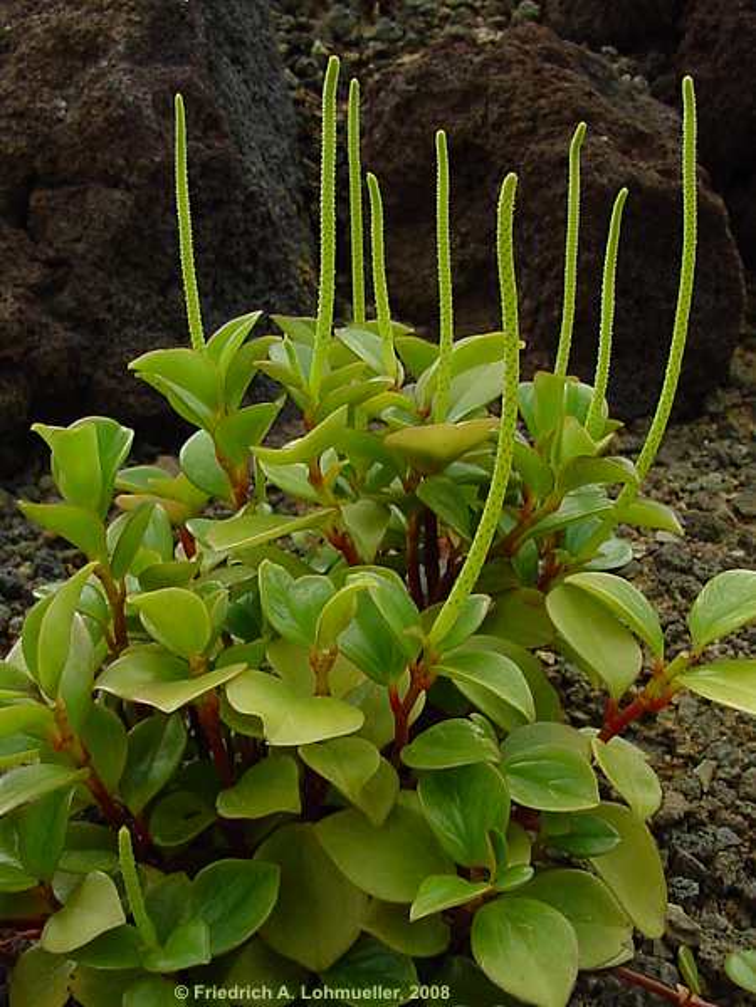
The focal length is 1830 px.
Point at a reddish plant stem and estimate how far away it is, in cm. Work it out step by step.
Position in the image: (661, 989)
Edges: (614, 970), (714, 1006)
Size in pixels = sqrt((714 - 614)**2 + (1006 - 970)**2) = 106 px
True size ~ 3.3 cm
Distance = focal length * true size / size in pixels = 1830 * 3.3 / 106 = 57.0 cm
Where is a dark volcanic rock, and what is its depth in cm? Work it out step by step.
Position in the image: (533, 143)
Edges: (392, 69), (728, 361)
Size in pixels = sqrt((728 - 392)**2 + (361 - 69)**2) = 445 px
True size ~ 23.8 cm
Distance = focal length * true size / size in pixels = 1830 * 23.8 / 445 = 97.9 cm
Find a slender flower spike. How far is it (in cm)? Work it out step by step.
Position in the image: (506, 423)
Edges: (439, 641), (516, 178)
Size in pixels = sqrt((516 - 439)**2 + (641 - 178)**2) = 469 px
True size ~ 13.0 cm
Distance = focal length * true size / size in pixels = 1830 * 13.0 / 469 = 50.7 cm
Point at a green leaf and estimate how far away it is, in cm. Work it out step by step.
Position in the image: (309, 900)
Edges: (291, 824), (326, 967)
Size in pixels = sqrt((326 - 291)**2 + (967 - 824)**2) = 147 px
True size ~ 4.2 cm
Distance = focal length * true size / size in pixels = 1830 * 4.2 / 147 = 52.3 cm
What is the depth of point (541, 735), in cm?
54.6
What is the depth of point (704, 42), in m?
1.115
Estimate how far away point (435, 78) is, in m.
1.023
